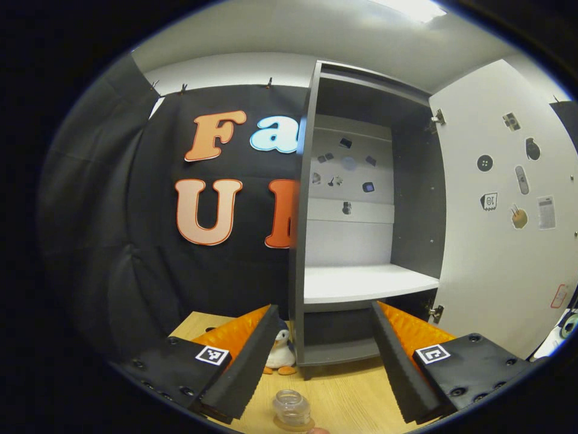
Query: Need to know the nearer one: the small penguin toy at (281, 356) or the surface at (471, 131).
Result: surface at (471, 131)
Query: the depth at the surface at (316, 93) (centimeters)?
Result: 33.2
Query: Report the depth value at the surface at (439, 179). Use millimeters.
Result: 385
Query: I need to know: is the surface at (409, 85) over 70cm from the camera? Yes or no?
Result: no
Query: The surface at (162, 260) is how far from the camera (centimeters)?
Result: 76.5
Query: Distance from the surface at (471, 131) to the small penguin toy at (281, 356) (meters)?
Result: 0.805
